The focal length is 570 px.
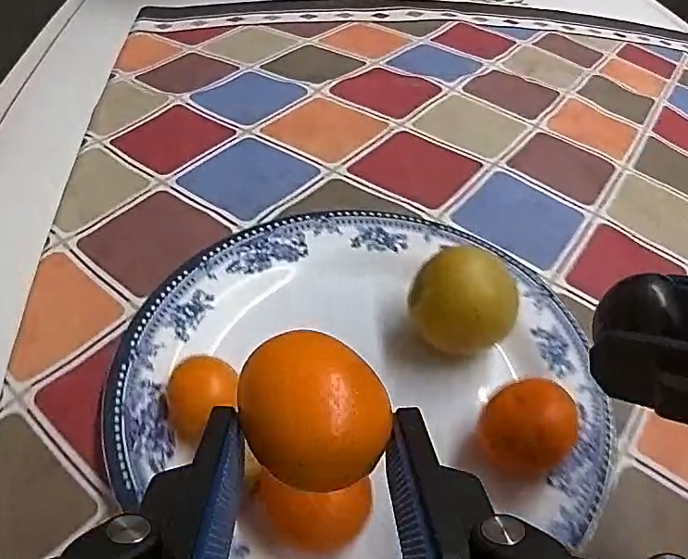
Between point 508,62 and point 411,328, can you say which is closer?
point 411,328

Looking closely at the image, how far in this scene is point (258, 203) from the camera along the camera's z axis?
332 mm

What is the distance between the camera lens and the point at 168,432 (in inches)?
8.59

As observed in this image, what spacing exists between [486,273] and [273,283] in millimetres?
104

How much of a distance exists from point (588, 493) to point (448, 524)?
150 millimetres

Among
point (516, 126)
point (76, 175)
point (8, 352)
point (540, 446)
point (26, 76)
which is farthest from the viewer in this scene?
point (26, 76)

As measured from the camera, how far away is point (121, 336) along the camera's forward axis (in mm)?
261

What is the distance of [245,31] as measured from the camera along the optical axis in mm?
516

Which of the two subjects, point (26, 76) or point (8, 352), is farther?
point (26, 76)

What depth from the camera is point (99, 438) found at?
8.79 inches

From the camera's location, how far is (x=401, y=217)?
1.012ft

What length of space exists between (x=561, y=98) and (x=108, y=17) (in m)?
0.483

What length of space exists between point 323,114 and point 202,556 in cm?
36.8

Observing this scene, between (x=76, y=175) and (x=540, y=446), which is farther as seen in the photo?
(x=76, y=175)

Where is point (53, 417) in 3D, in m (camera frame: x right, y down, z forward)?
(-0.130, 0.062, 0.227)

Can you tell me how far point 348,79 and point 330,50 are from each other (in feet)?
0.202

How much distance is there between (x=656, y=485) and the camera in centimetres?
21.7

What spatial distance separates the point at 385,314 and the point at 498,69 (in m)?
0.318

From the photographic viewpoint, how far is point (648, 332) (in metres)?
0.131

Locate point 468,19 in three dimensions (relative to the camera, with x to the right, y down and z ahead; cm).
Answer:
(13.9, -28.3, 56.7)

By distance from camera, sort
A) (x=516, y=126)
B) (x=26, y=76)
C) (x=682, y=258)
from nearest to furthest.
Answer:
(x=682, y=258)
(x=516, y=126)
(x=26, y=76)

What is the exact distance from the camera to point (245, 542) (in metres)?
0.190

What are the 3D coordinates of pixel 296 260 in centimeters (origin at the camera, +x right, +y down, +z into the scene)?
(-2.4, -0.9, 28.9)
